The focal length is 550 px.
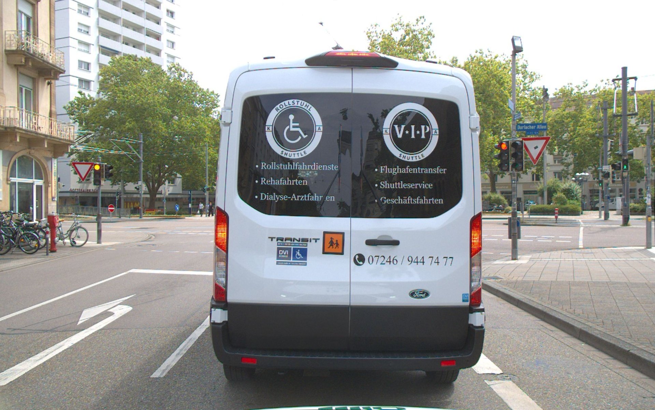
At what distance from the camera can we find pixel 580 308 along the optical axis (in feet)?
24.5

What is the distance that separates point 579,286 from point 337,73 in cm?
710

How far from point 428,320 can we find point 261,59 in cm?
208

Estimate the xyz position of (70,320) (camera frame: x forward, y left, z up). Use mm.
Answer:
(7480, 3565, -1544)

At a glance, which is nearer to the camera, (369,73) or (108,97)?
(369,73)

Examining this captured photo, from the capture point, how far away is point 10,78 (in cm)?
2605

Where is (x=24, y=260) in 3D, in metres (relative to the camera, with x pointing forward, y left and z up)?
(15.92, 8.90, -1.62)

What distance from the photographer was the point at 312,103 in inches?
150

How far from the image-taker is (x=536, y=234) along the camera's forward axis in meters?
23.6

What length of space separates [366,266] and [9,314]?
22.4ft

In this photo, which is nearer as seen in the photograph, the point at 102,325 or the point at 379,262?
the point at 379,262

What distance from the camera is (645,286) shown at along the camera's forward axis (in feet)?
29.7

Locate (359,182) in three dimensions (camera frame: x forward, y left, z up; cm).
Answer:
(387, -19, 13)

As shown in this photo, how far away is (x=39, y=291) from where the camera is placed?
34.2 ft

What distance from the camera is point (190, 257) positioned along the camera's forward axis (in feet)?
53.3

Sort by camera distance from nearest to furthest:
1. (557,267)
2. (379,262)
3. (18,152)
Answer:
(379,262)
(557,267)
(18,152)

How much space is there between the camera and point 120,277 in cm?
1227

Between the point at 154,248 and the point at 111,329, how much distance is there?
1309 centimetres

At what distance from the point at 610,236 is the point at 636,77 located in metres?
9.70

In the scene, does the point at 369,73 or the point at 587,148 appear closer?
the point at 369,73

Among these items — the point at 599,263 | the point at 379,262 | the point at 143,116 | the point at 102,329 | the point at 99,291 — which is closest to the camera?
the point at 379,262

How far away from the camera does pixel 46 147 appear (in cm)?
2769

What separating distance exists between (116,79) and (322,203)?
266 feet
